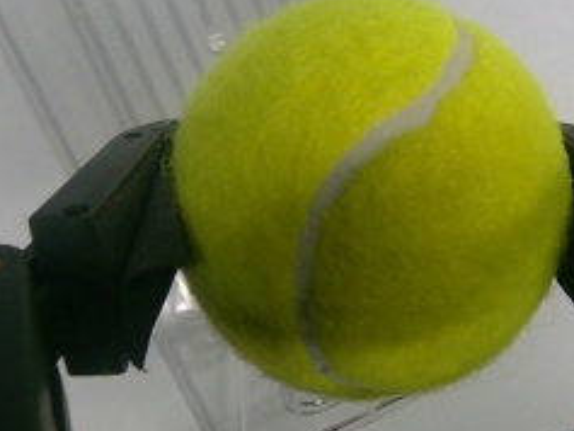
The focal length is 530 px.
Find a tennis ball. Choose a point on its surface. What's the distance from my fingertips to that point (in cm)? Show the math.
Where the fingertips would meet: at (357, 166), depth: about 10.8 cm
Tennis ball: at (366, 165), depth: about 5.9 cm
Ahead = object depth - fingertip depth = 5.9 - 10.8 = -4.9 cm
Right of the fingertips: about -0.1 cm
Down from the fingertips: about 0.2 cm
Distance = sqrt(ahead^2 + right^2 + down^2) = sqrt((-4.9)^2 + (-0.1)^2 + 0.2^2) = 4.9 cm
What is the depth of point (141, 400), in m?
0.23
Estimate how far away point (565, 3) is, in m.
0.23
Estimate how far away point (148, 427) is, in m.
0.23
